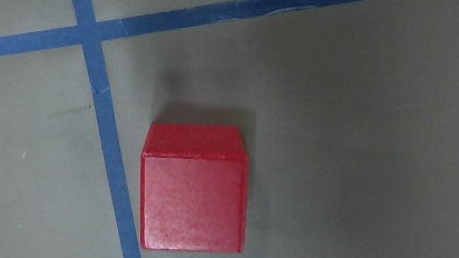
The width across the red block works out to 48 millimetres.
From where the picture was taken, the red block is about 235 millimetres away.
